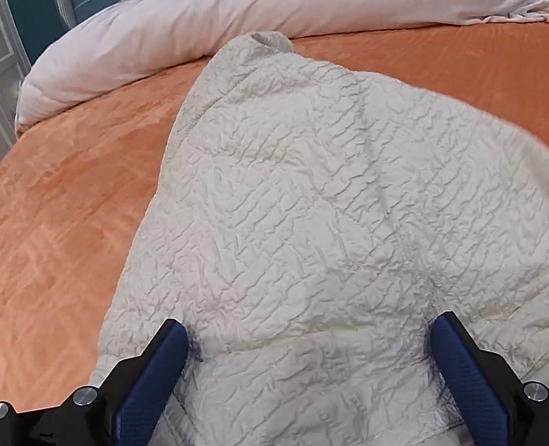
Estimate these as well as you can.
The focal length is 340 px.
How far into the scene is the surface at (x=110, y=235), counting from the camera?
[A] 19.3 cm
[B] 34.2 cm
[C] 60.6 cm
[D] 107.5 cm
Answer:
B
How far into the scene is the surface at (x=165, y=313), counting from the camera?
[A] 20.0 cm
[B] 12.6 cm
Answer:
B
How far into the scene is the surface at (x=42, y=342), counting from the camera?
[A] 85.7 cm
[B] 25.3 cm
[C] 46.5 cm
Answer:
B
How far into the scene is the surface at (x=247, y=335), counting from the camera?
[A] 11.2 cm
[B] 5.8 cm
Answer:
A
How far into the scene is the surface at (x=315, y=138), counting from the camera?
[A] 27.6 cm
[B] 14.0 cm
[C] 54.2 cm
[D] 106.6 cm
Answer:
B
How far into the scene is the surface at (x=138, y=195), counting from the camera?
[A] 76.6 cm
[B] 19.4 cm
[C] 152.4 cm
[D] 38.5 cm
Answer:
D
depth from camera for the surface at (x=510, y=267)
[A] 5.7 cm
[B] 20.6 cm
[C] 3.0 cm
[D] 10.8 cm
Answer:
D
